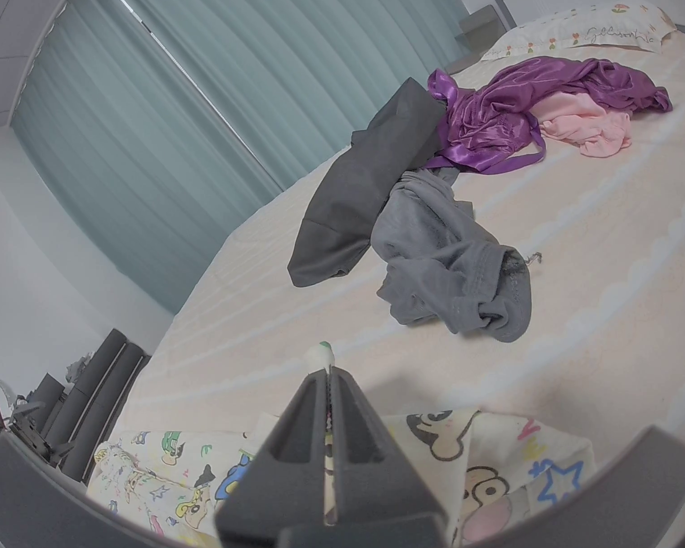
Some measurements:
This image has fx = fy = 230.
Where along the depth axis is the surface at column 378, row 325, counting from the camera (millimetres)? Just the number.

203

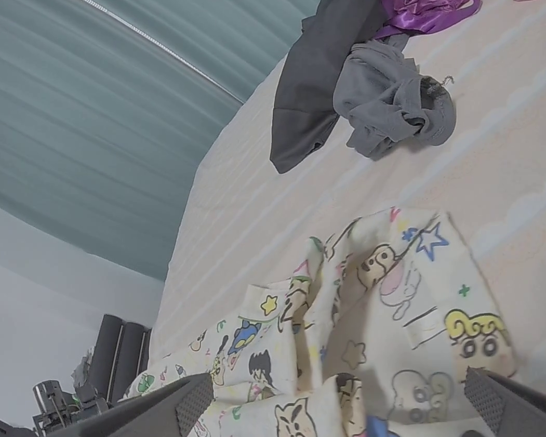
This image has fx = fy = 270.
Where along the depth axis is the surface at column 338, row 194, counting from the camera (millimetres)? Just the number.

278

